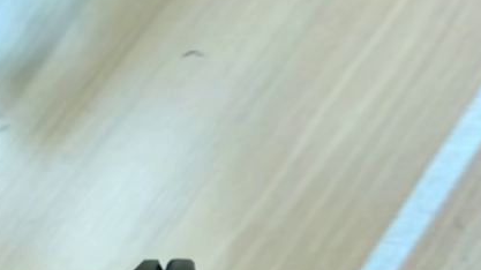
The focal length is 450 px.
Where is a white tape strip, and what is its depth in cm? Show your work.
Position in the image: (445, 171)
Opposite edges: (410, 195), (436, 213)
Size in the image = √((436 - 410)² + (213 - 195)²) = 32 px
Real size ≈ 1.3 cm
Distance from the camera = focal length × real size / size in the image = 450 × 1.3 / 32 = 18.3 cm
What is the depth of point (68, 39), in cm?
24.4
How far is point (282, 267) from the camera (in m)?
0.194
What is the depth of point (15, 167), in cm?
23.3
